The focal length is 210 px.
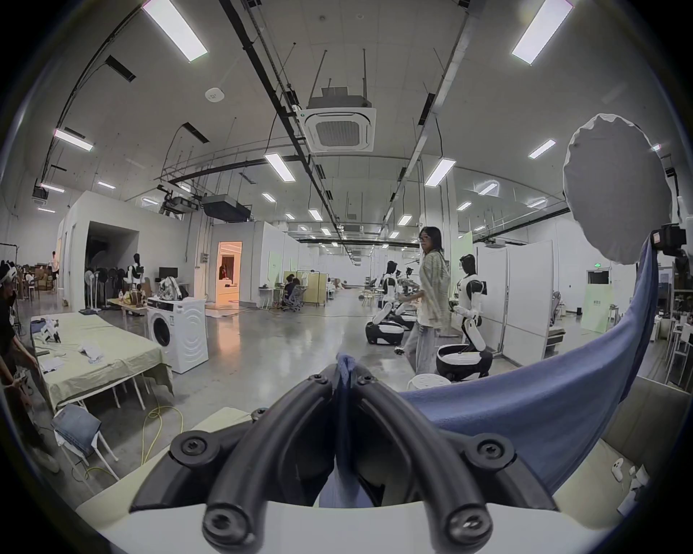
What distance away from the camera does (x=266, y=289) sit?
688.9 centimetres

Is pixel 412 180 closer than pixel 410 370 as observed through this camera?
No

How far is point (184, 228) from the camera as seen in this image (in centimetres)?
594.4

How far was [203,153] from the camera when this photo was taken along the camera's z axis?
195.20 inches

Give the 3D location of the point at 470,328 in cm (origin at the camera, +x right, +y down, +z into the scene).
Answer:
(153.8, 62.6, 219.6)

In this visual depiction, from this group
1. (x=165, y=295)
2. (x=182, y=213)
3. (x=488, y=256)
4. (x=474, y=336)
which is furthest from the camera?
(x=182, y=213)

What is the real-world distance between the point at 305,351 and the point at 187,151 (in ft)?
24.12

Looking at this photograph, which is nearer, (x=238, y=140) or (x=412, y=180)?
(x=238, y=140)

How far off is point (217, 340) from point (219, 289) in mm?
4675

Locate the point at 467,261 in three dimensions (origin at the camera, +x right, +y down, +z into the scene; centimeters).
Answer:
(149.8, -20.2, 226.6)

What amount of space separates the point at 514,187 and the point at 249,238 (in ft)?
34.59

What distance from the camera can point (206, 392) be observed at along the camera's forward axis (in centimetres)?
153.5

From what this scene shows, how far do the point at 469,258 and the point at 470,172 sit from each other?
6.00 m

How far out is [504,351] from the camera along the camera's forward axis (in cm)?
257.7

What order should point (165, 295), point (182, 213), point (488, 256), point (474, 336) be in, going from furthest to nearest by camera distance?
point (182, 213), point (488, 256), point (474, 336), point (165, 295)

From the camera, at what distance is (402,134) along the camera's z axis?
4.71 metres

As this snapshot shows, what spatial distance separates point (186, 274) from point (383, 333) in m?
6.94

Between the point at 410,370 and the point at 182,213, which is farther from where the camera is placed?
the point at 182,213

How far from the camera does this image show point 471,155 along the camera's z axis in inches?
197.58

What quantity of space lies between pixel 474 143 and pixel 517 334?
17.423 ft

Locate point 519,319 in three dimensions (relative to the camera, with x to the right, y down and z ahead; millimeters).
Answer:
(2584, 615, 2314)

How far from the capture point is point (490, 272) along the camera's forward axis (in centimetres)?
321.6

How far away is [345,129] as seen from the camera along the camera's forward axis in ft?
7.85
